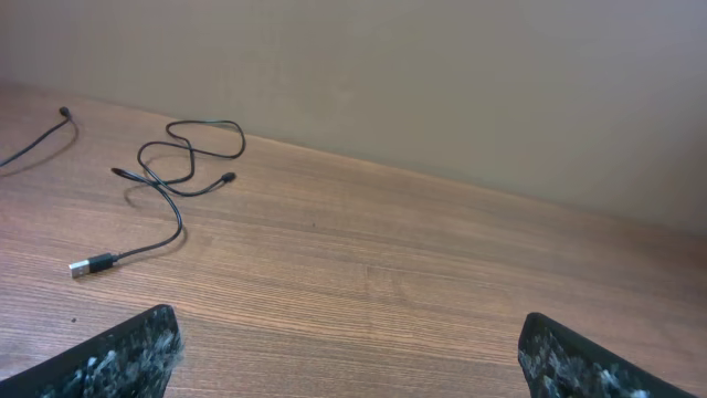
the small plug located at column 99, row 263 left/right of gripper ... left
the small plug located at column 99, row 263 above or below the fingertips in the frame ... above
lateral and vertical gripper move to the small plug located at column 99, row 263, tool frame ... 8 inches to the left, 4 inches down
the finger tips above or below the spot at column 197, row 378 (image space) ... above
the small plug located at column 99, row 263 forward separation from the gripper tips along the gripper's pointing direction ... 7 inches
